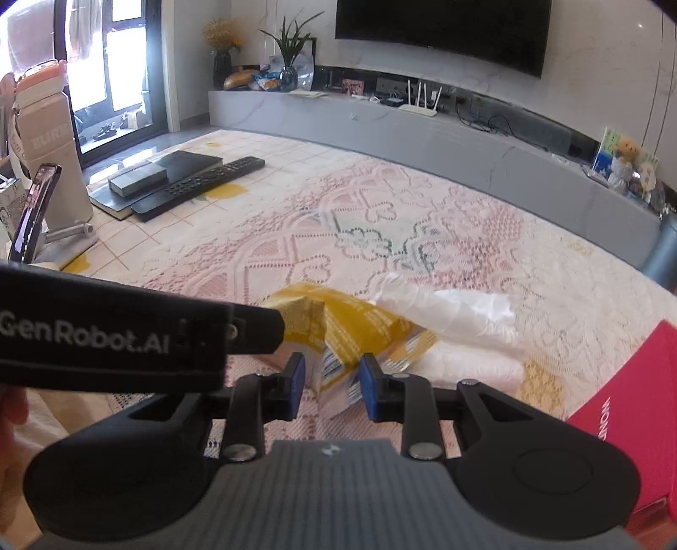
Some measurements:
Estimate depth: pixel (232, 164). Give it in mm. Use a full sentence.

Looking through the camera, pixel (232, 164) is about 449 mm away.

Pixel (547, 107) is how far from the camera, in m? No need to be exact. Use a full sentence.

From the lens, pixel (547, 107) is about 1.18 m away.

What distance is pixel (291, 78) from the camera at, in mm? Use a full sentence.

The camera is separated from pixel (291, 78) by 1717 mm.

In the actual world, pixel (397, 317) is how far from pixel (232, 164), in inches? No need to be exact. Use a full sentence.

As the crow flies, pixel (397, 317) to pixel (232, 164) is 15 in.

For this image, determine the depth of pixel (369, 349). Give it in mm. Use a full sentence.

From the viewpoint of this photo, pixel (369, 349) is 165 mm away.

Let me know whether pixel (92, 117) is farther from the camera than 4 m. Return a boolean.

False

